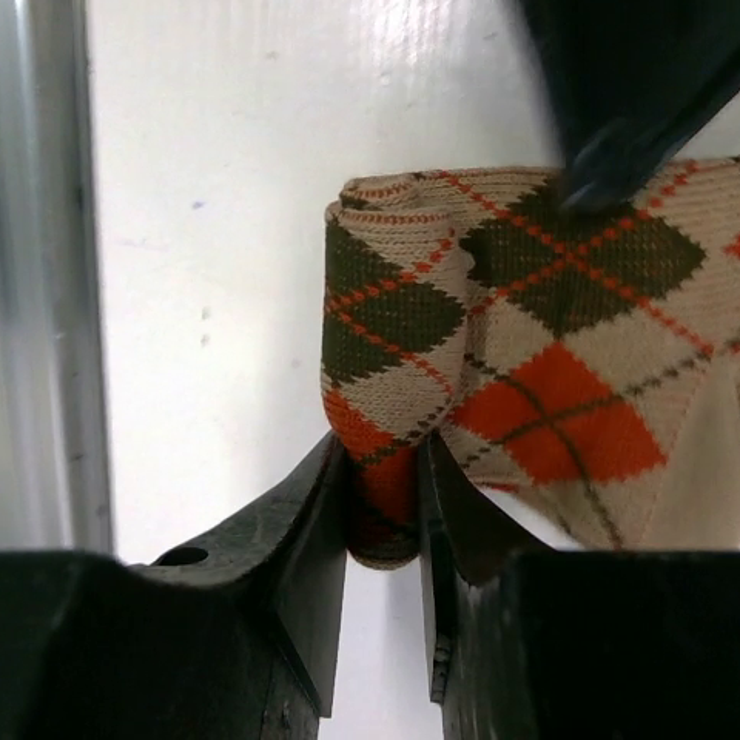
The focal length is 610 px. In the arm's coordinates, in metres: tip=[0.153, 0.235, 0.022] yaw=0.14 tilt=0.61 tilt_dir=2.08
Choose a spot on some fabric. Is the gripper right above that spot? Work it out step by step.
Fabric: at (659, 369)
Going straight down, the gripper lands at: (384, 442)
Error right in the image ≈ 0.062 m
Error up in the image ≈ 0.020 m
Image right, in the arm's axes = (cos(yaw), sin(yaw)) = (cos(0.14), sin(0.14)) = (0.990, 0.140)
Image up, in the arm's axes = (-sin(yaw), cos(yaw)) = (-0.140, 0.990)
Move = error right × image right + error up × image up = 0.062 × (0.990, 0.140) + 0.020 × (-0.140, 0.990) = (0.059, 0.028) m
New position = tip + move = (0.153, 0.235) + (0.059, 0.028) = (0.212, 0.263) m
Length of the move = √(0.059² + 0.028²) = 0.065 m
Lined up (within 0.02 m)? 0.065 ≥ 0.02, so no
